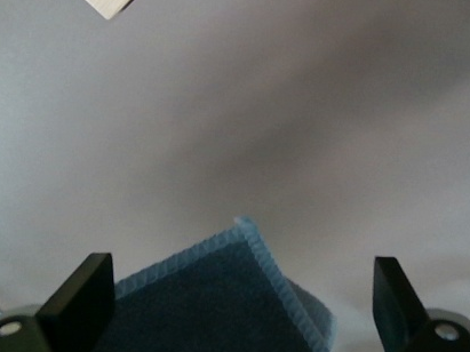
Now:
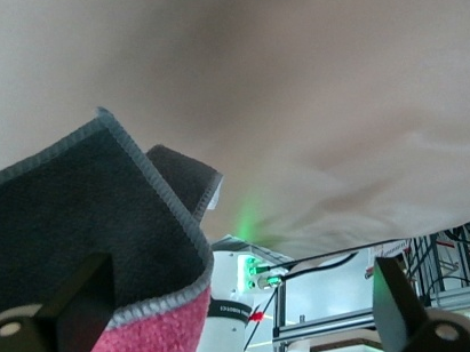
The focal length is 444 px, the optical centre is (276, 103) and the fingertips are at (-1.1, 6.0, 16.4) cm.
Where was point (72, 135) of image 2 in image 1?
[207, 242]
